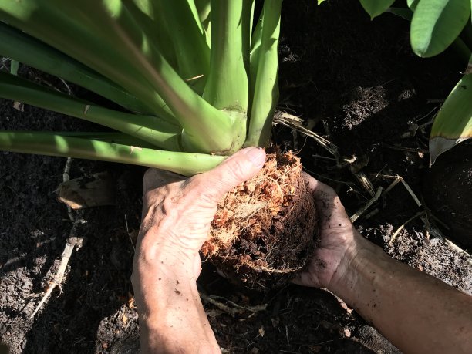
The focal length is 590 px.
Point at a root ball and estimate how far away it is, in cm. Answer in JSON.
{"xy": [264, 226], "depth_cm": 54.0}
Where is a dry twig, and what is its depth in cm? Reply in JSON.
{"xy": [67, 248], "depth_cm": 68.2}
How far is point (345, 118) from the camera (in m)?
0.602
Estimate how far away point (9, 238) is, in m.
0.737
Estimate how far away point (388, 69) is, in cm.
59.5
